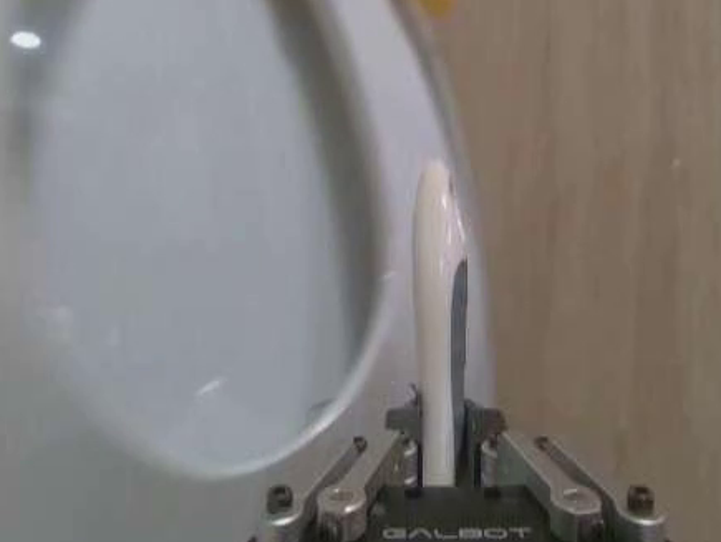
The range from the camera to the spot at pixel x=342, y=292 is 34.6 cm.
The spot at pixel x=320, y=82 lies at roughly 36.9 cm from the camera.
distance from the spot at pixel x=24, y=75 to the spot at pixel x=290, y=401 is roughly 18.2 cm
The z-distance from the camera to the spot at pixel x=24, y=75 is 27.0 cm.
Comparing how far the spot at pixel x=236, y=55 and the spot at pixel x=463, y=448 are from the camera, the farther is the spot at pixel x=236, y=55.
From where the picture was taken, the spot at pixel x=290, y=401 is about 32.9 cm away.
